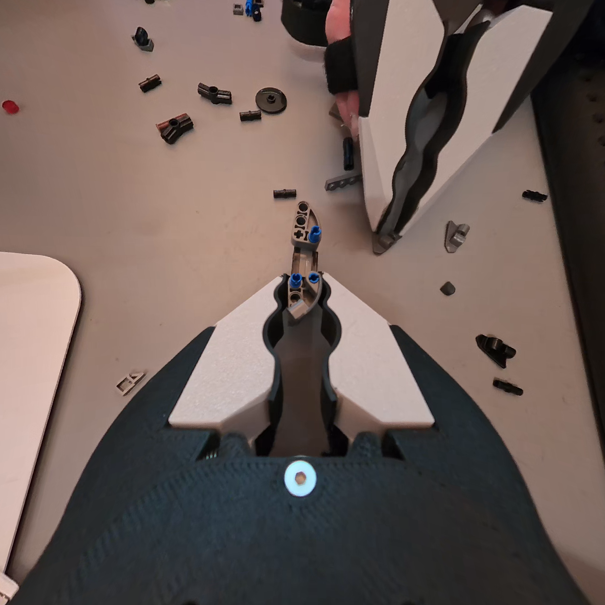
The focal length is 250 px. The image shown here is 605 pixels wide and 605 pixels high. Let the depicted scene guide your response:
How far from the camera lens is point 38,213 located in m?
0.161

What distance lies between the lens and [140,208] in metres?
0.169

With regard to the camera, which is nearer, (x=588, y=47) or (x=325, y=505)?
(x=325, y=505)

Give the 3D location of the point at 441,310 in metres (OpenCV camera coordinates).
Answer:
(0.094, 0.005, 0.172)

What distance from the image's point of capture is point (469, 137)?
12.5cm

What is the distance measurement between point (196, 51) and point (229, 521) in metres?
0.297

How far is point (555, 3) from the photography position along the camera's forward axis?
0.322ft

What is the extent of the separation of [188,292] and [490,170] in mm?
246

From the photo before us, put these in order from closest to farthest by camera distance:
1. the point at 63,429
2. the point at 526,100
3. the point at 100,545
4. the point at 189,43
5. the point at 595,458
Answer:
the point at 100,545, the point at 63,429, the point at 595,458, the point at 189,43, the point at 526,100

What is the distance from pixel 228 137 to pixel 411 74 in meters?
0.130

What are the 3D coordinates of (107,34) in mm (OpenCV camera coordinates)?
(-153, -210, 199)

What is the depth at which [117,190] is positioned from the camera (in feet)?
0.558

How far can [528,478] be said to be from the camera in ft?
0.495

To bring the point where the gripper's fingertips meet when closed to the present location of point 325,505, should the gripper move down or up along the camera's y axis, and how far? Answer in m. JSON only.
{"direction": "down", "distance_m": 0.052}

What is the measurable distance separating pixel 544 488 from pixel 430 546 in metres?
0.179

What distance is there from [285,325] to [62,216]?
15.9 centimetres

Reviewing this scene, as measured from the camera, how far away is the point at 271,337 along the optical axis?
10.2 centimetres

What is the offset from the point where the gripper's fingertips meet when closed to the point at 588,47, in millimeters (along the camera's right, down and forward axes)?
(232, -192, 55)

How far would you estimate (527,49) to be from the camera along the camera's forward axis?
4.17 inches

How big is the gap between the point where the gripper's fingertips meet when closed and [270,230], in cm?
4.6

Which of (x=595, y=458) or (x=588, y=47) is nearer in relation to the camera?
(x=595, y=458)

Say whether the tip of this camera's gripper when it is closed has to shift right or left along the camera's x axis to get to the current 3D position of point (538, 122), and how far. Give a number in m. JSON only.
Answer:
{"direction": "right", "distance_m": 0.204}

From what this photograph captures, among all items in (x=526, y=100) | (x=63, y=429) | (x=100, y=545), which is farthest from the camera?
(x=526, y=100)

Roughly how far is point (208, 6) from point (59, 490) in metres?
0.361

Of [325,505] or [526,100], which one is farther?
[526,100]

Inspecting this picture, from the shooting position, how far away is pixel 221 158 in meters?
0.183

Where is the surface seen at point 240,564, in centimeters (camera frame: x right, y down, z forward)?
(-1.0, 4.1, 3.9)
